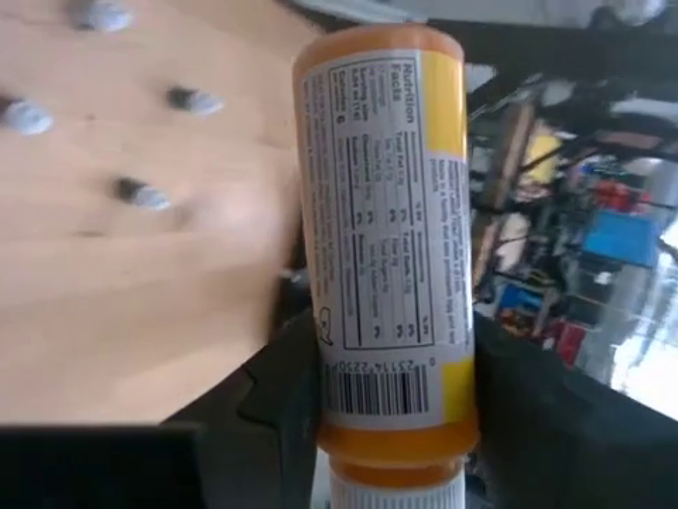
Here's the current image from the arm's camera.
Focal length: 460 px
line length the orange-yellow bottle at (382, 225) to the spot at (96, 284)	36 centimetres
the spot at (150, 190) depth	36 centimetres
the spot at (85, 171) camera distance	34 centimetres
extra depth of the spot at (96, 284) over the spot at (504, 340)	29 centimetres
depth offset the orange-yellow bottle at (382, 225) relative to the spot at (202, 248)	-39 centimetres
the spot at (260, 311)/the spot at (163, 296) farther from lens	the spot at (260, 311)
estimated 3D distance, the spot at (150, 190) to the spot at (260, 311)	27 centimetres
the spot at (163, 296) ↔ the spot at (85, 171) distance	15 centimetres
